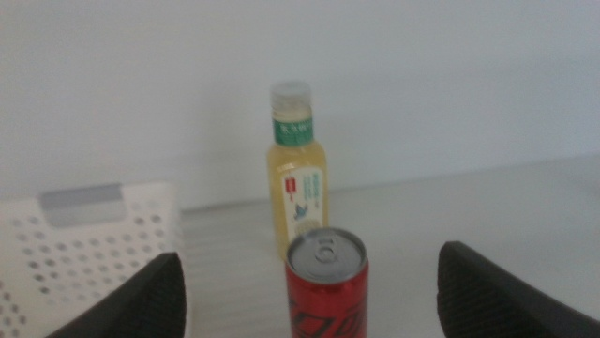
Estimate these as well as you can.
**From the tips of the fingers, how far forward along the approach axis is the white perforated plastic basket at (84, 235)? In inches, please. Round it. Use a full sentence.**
Along the gripper's pointing direction, the white perforated plastic basket at (84, 235) lies ahead of the fingertips by 10 inches.

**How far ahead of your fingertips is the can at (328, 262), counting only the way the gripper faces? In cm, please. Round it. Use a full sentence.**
The can at (328, 262) lies ahead of the gripper tips, along the gripper axis, by 14 centimeters.

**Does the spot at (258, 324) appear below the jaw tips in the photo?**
Yes.

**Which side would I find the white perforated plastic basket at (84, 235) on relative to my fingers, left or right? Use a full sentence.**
Aligning the TCP with the white perforated plastic basket at (84, 235) requires a shift to the left.

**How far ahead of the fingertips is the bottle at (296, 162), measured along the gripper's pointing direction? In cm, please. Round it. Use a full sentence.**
Projected onto the approach axis, the distance from the fingertips to the bottle at (296, 162) comes to 30 centimeters.

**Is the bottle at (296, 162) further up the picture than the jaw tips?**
Yes.

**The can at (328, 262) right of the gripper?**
yes

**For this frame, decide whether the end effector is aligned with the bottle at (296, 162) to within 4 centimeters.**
no

